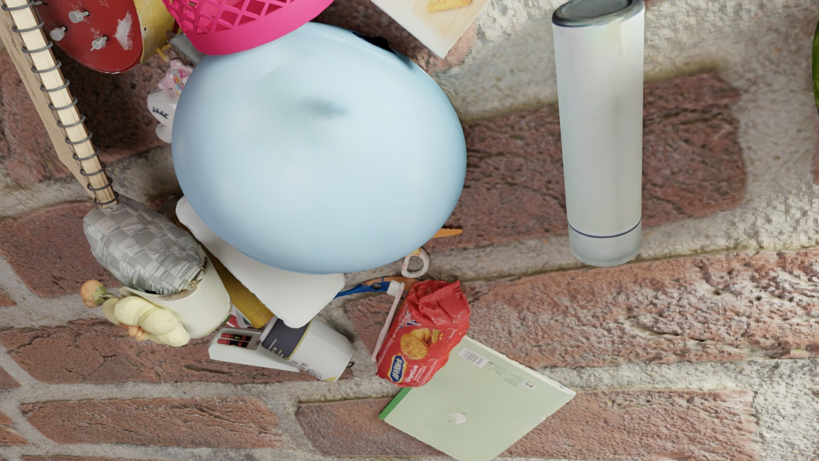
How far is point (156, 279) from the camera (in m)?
0.583
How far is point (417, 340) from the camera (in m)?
0.665
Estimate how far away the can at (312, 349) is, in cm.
78.0
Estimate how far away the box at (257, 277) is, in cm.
69.8
